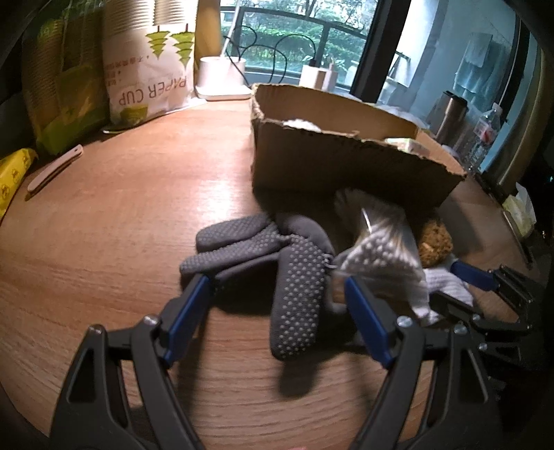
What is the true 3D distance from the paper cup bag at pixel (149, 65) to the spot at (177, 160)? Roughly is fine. 15 cm.
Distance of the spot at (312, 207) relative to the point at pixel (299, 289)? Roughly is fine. 10 cm.
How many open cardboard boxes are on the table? There is one open cardboard box on the table.
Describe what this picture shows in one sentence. A black and blue gripper reaches over a wooden table holding a grey dotted fabric item, an open cardboard box and some packaged items, with a window behind.
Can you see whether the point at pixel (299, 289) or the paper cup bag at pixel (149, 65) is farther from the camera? The paper cup bag.
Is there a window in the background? Yes, there is a window in the background.
